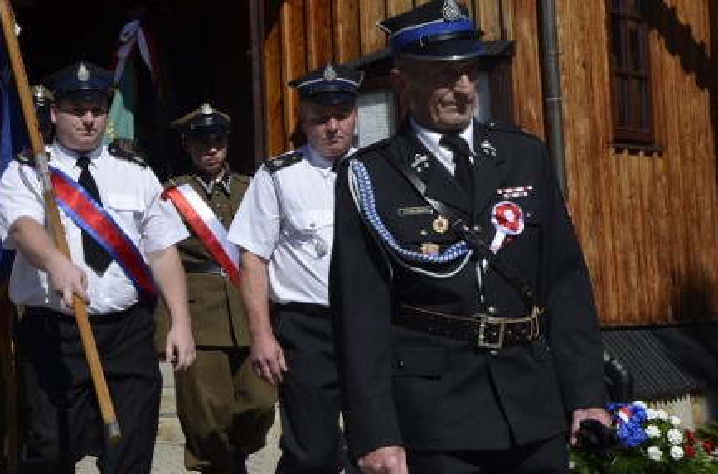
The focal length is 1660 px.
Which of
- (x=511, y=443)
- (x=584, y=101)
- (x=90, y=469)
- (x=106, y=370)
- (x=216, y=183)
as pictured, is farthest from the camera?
(x=584, y=101)

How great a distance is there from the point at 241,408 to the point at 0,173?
1706 mm

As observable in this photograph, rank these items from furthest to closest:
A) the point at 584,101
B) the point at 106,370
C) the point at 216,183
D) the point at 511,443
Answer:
the point at 584,101 > the point at 216,183 > the point at 106,370 > the point at 511,443

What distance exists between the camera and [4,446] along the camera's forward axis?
29.4ft

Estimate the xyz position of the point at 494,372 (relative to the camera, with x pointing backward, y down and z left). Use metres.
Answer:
(-4.53, 0.37, -0.37)

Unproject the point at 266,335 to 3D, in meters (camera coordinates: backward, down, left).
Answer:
(-6.77, 0.40, 0.38)

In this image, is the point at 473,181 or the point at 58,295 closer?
the point at 473,181

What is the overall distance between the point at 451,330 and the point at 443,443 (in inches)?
12.3

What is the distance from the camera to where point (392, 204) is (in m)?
4.61

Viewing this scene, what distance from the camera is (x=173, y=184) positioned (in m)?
8.08

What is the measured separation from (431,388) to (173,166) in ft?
35.4

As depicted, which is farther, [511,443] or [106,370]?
[106,370]

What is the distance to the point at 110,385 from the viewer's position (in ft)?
22.8

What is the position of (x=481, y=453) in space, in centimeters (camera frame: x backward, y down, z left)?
(-452, 59, -33)

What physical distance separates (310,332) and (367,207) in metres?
2.41

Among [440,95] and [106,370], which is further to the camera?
[106,370]

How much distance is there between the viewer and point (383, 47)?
498 inches

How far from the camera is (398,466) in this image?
441 centimetres

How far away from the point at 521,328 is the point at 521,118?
780 cm

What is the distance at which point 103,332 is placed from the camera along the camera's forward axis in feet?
22.7

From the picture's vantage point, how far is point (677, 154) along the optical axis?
13.7 meters

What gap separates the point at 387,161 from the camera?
4696 mm

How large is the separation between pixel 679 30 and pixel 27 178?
26.6 ft
